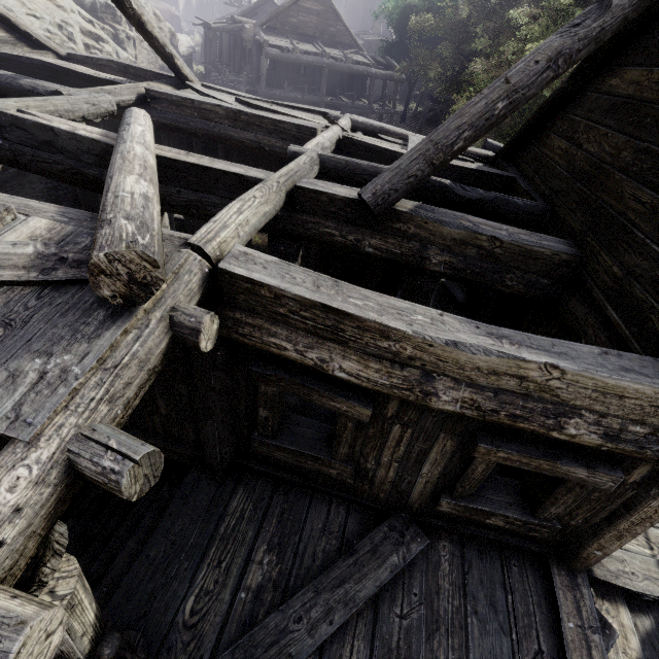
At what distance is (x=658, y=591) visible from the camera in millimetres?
4332

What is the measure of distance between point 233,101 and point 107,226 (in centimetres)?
837

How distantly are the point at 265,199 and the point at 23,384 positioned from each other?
9.87 feet

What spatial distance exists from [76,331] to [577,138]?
748cm

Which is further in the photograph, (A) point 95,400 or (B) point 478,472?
(B) point 478,472

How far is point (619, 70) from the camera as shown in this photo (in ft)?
16.1

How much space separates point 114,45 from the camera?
19797mm

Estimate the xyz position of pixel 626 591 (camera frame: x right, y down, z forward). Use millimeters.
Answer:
(3927, 3464, 4355)

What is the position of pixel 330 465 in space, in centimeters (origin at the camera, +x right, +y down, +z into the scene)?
(1, 169, 409)

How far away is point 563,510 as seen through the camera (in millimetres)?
3611

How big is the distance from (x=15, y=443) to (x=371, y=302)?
250 centimetres

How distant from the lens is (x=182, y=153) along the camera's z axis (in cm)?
494

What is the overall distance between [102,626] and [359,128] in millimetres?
10868

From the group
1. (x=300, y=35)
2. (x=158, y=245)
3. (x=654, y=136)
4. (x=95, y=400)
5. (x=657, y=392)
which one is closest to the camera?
(x=95, y=400)

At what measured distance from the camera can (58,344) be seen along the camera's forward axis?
212 centimetres

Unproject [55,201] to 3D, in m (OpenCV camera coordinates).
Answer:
(-9.66, -4.51, 11.60)

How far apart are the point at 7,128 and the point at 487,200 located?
7727mm

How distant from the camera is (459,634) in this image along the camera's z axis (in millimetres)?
3684

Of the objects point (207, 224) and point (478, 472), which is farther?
point (478, 472)

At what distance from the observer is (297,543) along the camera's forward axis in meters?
4.08

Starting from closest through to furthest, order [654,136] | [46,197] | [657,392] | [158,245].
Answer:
[158,245]
[657,392]
[654,136]
[46,197]

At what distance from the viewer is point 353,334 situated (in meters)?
2.88
